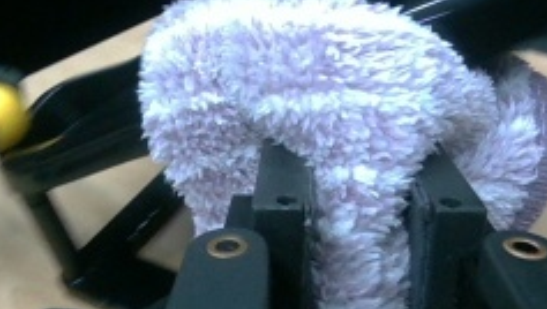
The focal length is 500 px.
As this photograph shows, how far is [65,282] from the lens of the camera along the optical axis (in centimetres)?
32.2

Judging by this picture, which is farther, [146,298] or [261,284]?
[146,298]

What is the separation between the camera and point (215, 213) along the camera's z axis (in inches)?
4.57

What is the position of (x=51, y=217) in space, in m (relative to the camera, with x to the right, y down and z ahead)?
(-0.124, 0.036, 0.286)

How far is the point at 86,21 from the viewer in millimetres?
1260

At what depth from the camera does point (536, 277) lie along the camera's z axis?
63 mm

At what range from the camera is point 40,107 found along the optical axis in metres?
0.276

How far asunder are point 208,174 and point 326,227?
3.4 cm

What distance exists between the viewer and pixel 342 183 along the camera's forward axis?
0.090 meters

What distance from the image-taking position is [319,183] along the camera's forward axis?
3.62 inches

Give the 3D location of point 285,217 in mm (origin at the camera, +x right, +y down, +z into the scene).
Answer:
(2, 10, 77)

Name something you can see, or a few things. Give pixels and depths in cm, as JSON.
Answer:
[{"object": "fluffy pale cloth", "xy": [328, 102], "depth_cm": 9.1}]

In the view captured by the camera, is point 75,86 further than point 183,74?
Yes

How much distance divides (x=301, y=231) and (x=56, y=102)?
0.797 ft

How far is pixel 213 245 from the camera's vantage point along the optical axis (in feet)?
0.237

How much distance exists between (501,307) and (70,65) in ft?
1.959

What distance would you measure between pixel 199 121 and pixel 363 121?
0.035 m

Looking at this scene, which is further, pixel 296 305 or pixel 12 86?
pixel 12 86
